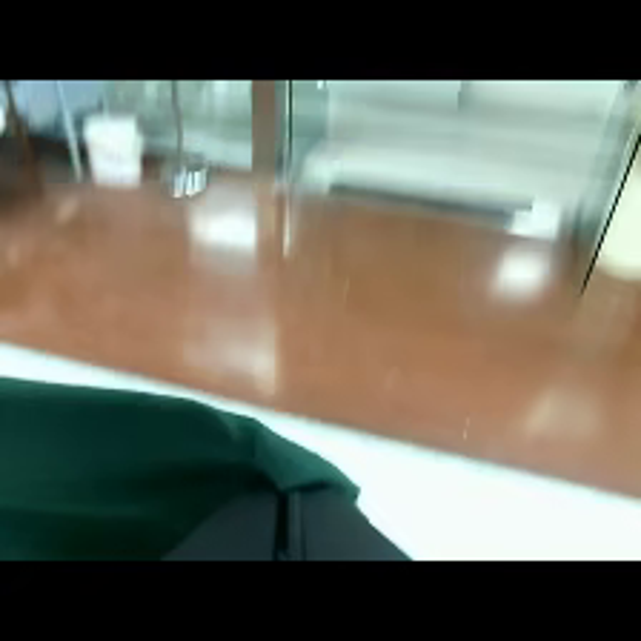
Quick one: depth of the spot at (364, 539)? Answer: Approximately 5.6 inches.
